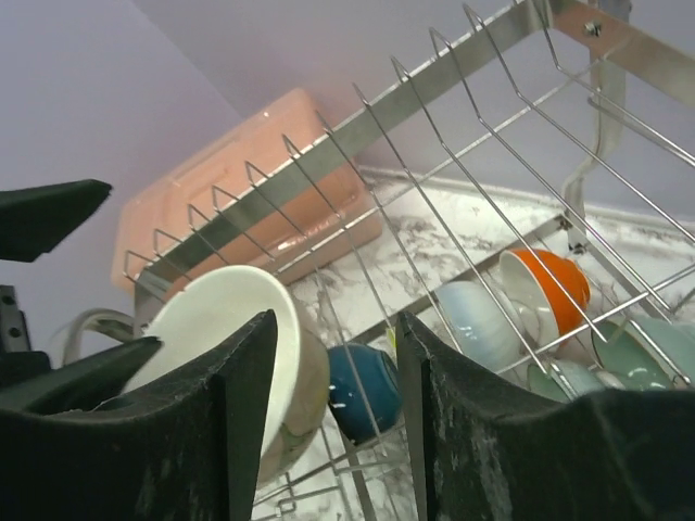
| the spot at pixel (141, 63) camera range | 74.6 centimeters |
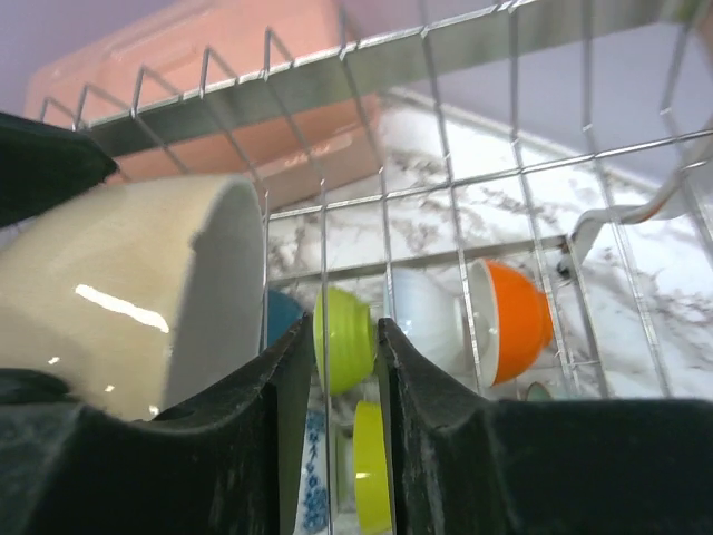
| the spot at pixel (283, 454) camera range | 9.6 centimeters |
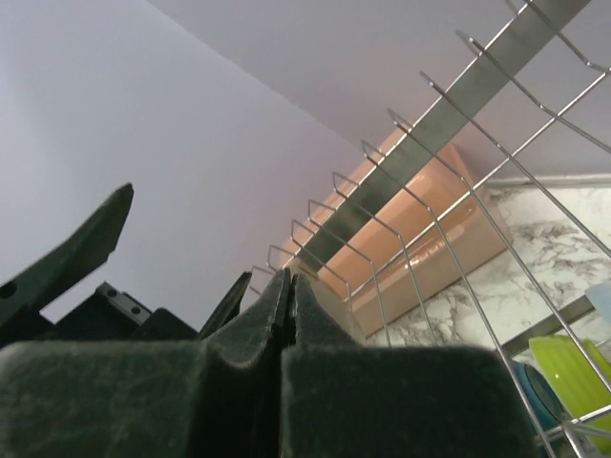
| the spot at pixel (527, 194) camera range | 62.8 centimeters |
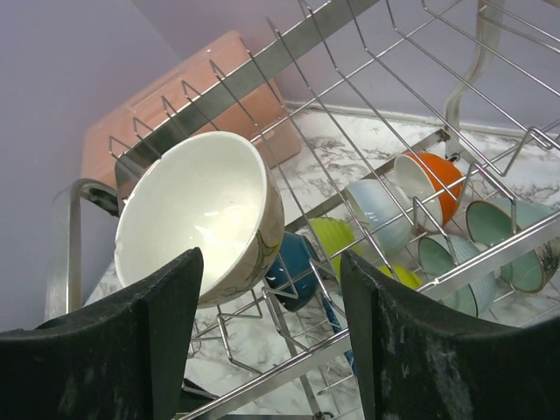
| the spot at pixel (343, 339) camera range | 19.4 centimeters |
